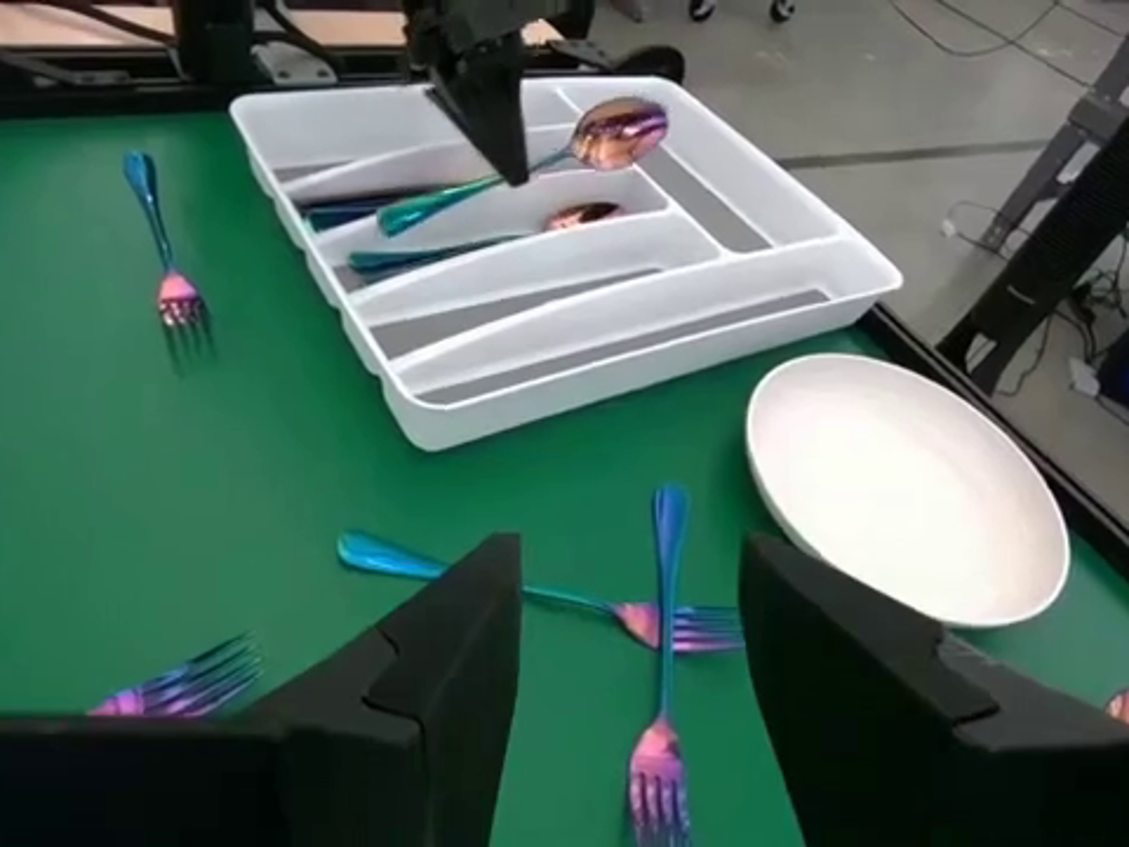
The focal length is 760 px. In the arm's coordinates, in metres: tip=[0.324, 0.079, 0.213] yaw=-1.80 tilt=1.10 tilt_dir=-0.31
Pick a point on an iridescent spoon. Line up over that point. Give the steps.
Iridescent spoon: at (617, 132)
Spot straight below the gripper: below the picture
Offset right in the picture ≈ 0.041 m
Offset up in the picture ≈ 0.375 m
Picture right, in the arm's axes = (cos(yaw), sin(yaw)) = (cos(-1.80), sin(-1.80)) = (-0.227, -0.974)
Picture up, in the arm's axes = (-sin(yaw), cos(yaw)) = (0.974, -0.227)
Move = offset right · picture right + offset up · picture up = 0.041 · (-0.227, -0.974) + 0.375 · (0.974, -0.227) = (0.356, -0.125) m
Target = tip + move = (0.324, 0.079) + (0.356, -0.125) = (0.680, -0.046) m
Length of the move = √(0.356² + (-0.125)²) = 0.377 m
Lined up already (within 0.02 m)? 0.377 ≥ 0.02, so no
